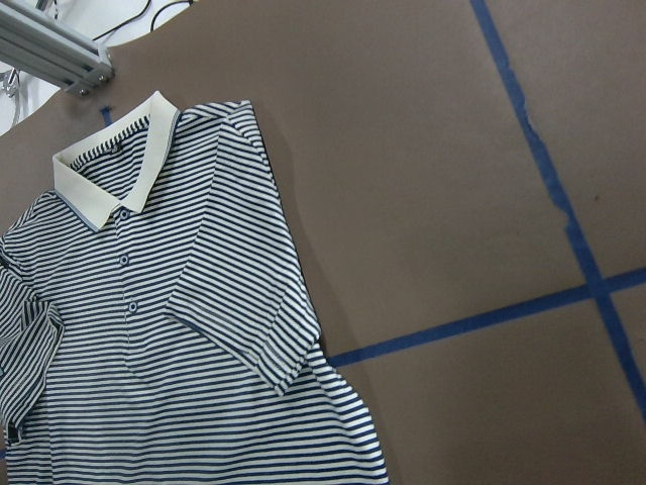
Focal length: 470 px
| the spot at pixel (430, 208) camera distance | 36 centimeters |
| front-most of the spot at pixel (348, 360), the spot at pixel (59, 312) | The spot at pixel (348, 360) |
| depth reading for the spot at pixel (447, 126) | 37 centimeters |
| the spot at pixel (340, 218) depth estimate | 40 centimeters |
